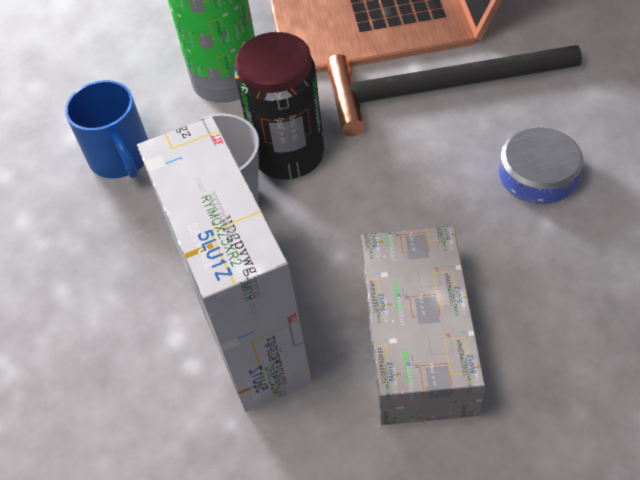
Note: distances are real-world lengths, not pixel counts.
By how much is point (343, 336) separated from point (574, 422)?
0.23 metres

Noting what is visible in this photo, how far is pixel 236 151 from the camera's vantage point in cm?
90.7

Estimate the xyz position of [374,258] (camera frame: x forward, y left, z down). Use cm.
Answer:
(79.0, -5.1, 1.7)

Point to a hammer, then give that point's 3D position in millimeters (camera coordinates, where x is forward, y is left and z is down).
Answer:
(435, 79), at (978, -135, -187)

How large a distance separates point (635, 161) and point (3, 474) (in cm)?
71.6

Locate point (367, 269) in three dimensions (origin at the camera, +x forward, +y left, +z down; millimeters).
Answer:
(784, -44, 28)

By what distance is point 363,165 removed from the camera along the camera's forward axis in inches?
37.04

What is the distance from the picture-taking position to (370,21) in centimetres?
105.8

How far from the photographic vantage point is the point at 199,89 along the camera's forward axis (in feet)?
3.31

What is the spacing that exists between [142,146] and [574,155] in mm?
453

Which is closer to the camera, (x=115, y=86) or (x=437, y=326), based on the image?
(x=437, y=326)

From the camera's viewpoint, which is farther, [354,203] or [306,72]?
[354,203]

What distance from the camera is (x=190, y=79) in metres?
1.02

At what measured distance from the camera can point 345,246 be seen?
34.64 inches

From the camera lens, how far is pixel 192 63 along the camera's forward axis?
3.198ft

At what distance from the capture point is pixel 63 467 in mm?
765

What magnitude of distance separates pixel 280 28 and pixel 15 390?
21.37 inches

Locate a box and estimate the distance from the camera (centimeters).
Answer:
(421, 327), 74.4 centimeters

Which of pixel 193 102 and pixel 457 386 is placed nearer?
pixel 457 386
